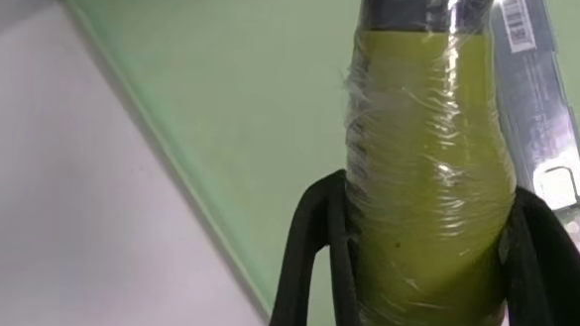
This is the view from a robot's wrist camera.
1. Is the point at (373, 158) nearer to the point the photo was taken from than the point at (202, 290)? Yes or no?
Yes.
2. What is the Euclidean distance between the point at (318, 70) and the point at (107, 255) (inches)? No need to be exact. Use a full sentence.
The point at (318, 70) and the point at (107, 255) are 6 inches apart.
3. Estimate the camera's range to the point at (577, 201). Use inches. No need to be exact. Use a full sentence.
As far as I can tell, the point at (577, 201) is 12 inches from the camera.
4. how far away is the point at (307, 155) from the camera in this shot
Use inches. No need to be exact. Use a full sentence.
Relative to the camera, the point at (307, 155) sits at a depth of 13 inches.
